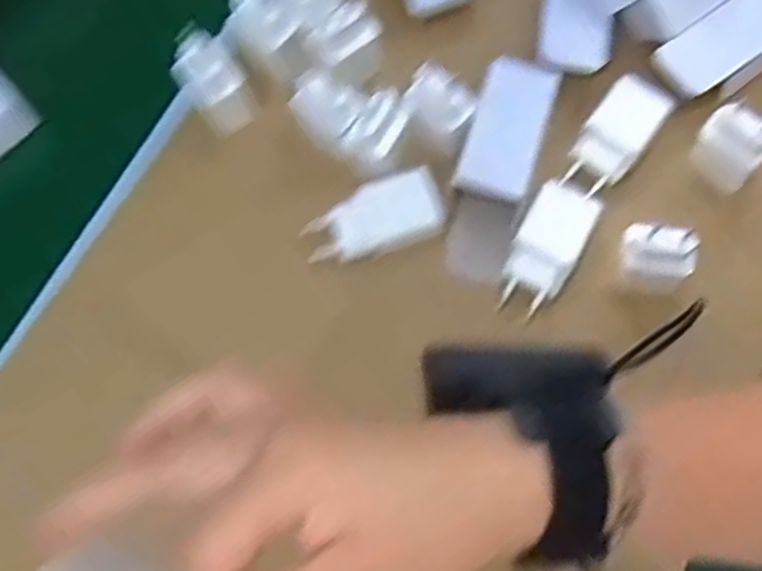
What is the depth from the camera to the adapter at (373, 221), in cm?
50.7
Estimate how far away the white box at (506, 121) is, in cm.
52.2
